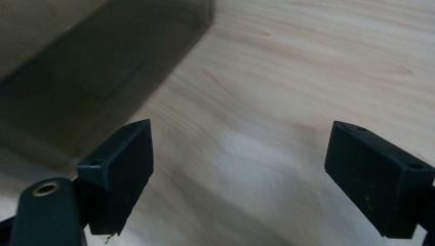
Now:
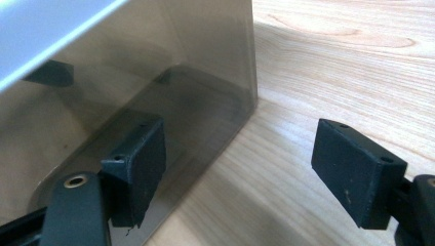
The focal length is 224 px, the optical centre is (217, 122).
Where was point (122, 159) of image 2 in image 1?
on the gripper
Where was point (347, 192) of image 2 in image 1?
on the gripper
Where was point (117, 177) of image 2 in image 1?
on the gripper
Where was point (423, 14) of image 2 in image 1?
[422, 105]
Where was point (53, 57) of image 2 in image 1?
moved
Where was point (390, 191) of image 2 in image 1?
on the gripper
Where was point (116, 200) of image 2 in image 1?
on the gripper
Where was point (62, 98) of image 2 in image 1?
moved
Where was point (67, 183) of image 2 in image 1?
on the gripper
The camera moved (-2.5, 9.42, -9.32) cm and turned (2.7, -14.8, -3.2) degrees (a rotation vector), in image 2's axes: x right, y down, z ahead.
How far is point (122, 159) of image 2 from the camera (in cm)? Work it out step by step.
Same point in image 1: it moves with the camera, so can't triangulate
Depth ≈ 6.5 cm
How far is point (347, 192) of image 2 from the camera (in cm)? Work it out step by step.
Same point in image 1: it moves with the camera, so can't triangulate
Depth ≈ 7.9 cm
